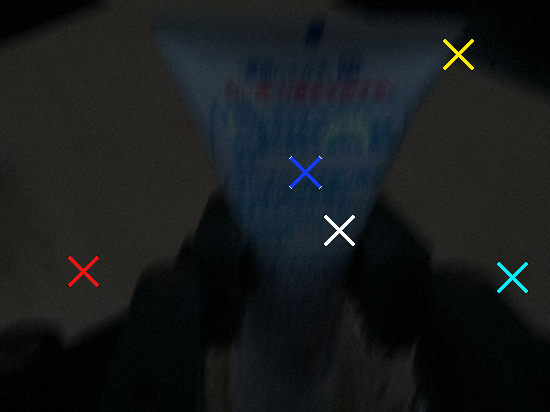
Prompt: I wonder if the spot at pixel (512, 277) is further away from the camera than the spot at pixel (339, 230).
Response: Yes

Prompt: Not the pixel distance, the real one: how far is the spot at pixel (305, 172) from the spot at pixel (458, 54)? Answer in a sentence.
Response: The distance of the spot at pixel (305, 172) from the spot at pixel (458, 54) is about 166.2 centimetres.

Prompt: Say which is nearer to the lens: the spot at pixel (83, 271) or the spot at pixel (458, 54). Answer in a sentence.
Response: Comparing how far the spot at pixel (83, 271) and the spot at pixel (458, 54) are from the camera, the nearer is the spot at pixel (83, 271).

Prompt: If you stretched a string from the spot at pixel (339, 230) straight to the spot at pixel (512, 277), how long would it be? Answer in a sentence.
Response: The spot at pixel (339, 230) and the spot at pixel (512, 277) are 19.5 centimetres apart.

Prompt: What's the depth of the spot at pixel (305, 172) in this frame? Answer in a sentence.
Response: The camera sees the spot at pixel (305, 172) at a depth of 7.8 centimetres.

